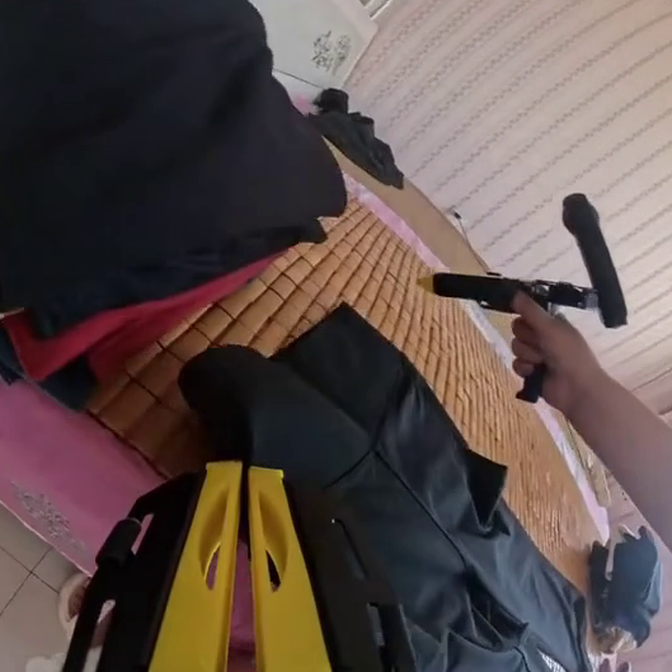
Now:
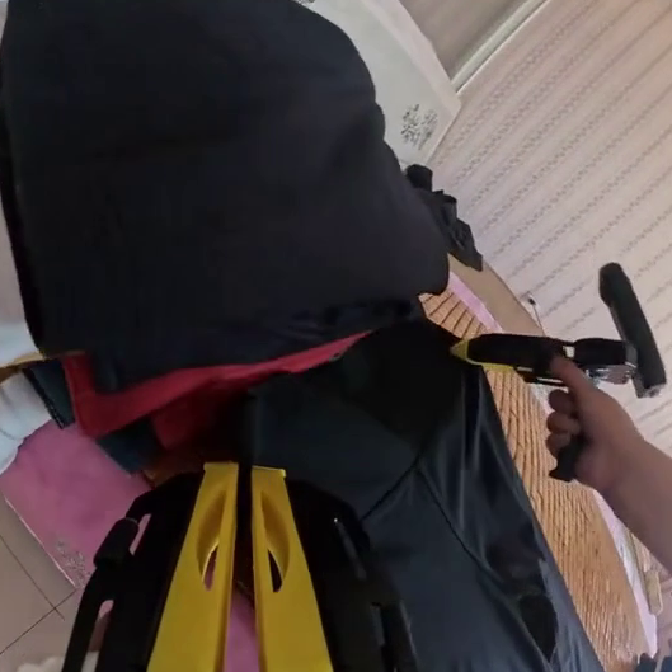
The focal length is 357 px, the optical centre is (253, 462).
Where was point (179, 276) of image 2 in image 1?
[89, 237]
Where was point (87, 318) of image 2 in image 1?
[28, 278]
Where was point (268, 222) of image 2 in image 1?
[155, 183]
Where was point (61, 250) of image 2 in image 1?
[3, 235]
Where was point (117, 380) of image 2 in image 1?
[53, 327]
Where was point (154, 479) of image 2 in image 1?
[99, 416]
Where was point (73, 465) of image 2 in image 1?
[25, 415]
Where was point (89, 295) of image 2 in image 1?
[27, 262]
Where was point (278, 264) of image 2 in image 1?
[167, 214]
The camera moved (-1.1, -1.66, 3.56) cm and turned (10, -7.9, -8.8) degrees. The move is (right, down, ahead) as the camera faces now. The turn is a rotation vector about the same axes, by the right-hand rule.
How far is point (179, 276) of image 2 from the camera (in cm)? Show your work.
Same point in image 1: (89, 237)
Lens distortion: too large to triangulate
Depth by eye: about 8.2 cm
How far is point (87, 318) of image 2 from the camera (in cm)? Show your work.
Same point in image 1: (28, 278)
Lens distortion: too large to triangulate
Depth by eye: about 7.0 cm
